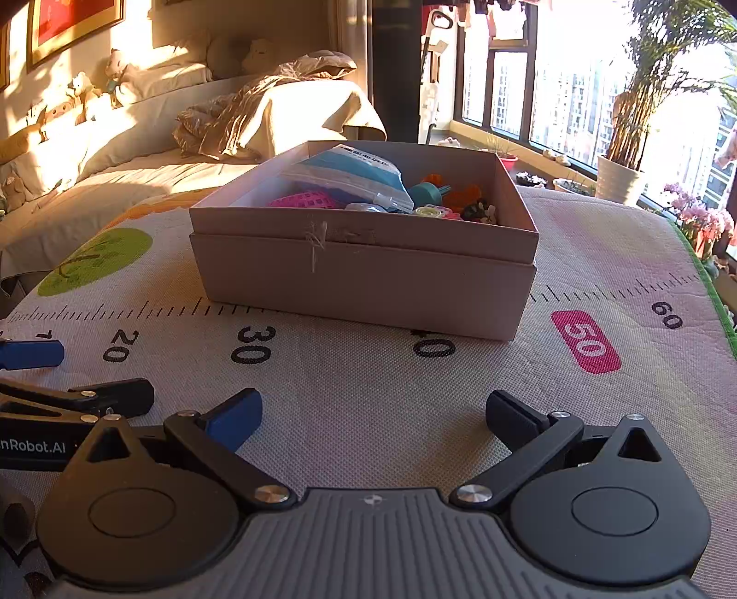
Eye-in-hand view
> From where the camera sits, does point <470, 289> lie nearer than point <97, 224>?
Yes.
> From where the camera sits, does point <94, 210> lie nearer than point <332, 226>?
No.
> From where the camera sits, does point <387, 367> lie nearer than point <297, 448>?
No.
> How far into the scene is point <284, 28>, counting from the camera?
The camera is 109.9 cm from point <284, 28>.
